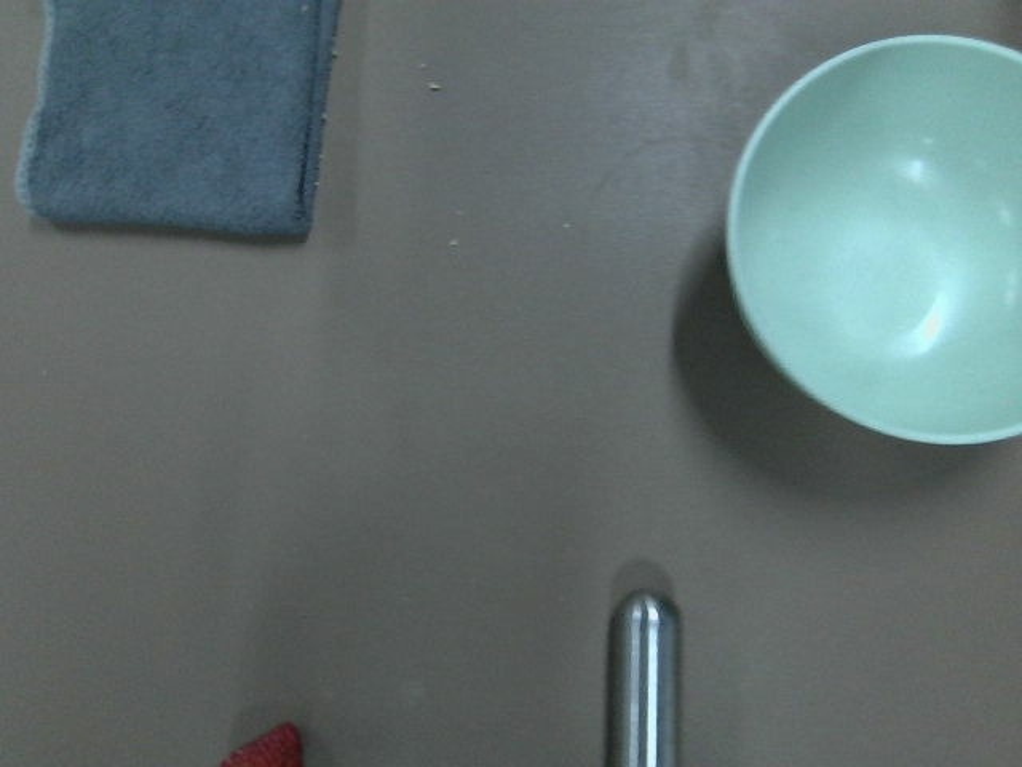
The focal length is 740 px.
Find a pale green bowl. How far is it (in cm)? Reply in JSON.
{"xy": [874, 216], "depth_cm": 28.9}
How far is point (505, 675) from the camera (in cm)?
28.9
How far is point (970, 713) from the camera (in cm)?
27.7
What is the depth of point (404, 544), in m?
0.30
